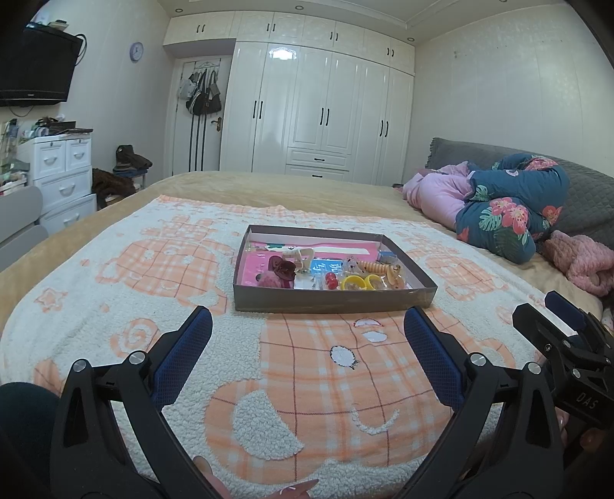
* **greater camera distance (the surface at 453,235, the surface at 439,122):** the surface at 439,122
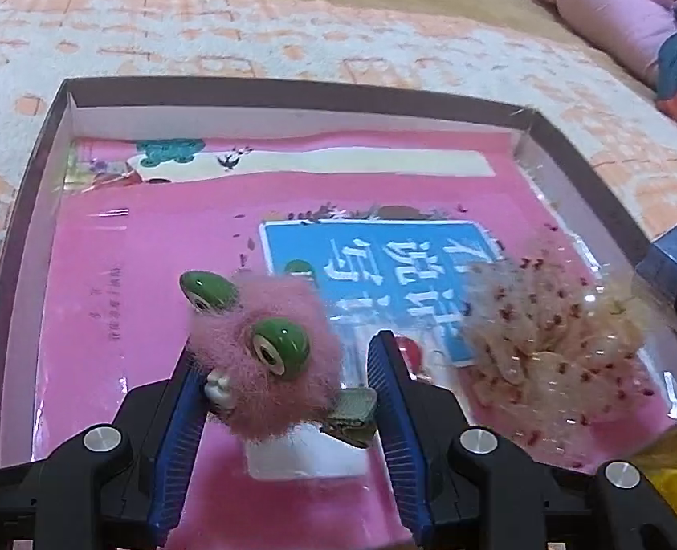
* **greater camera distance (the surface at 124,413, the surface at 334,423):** the surface at 334,423
